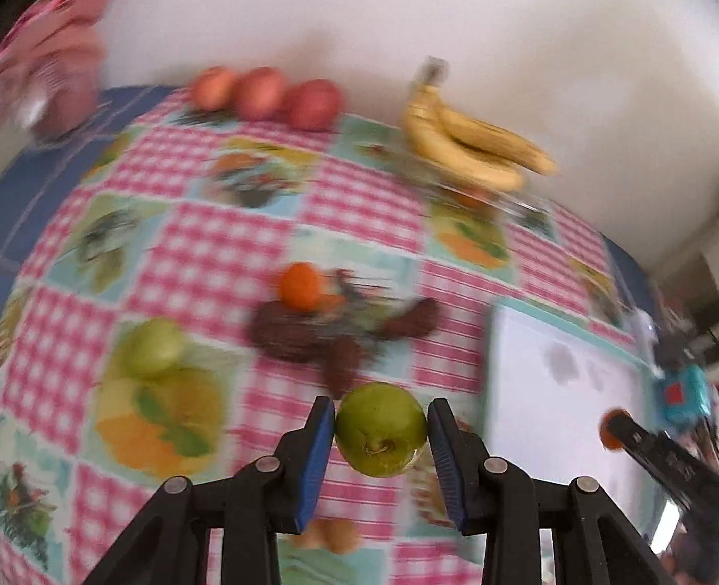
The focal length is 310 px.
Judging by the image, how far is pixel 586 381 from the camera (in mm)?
279

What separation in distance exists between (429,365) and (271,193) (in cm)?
21.8

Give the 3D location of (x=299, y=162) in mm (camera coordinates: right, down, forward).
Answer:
(-67, -146, 326)

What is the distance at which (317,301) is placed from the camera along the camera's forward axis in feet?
0.76

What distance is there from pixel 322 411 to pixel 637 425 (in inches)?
8.10

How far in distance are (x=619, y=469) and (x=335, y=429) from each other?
14.80 inches

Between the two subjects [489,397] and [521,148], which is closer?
[489,397]

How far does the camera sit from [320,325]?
0.24 metres

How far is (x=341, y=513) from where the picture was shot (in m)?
0.17

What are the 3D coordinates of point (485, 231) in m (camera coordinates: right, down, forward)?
(0.150, -0.076, 0.350)

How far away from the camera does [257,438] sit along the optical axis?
0.19 meters

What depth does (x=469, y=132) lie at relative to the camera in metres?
0.32

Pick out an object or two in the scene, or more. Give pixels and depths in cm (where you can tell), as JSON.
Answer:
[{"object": "checked tablecloth", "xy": [209, 248], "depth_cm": 24.9}, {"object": "pink packaging", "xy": [41, 64]}]

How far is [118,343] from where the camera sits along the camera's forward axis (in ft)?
0.62

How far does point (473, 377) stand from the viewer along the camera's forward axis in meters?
0.25

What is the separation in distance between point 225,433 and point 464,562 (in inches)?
8.18

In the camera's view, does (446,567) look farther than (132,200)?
No

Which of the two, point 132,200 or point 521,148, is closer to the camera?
point 132,200
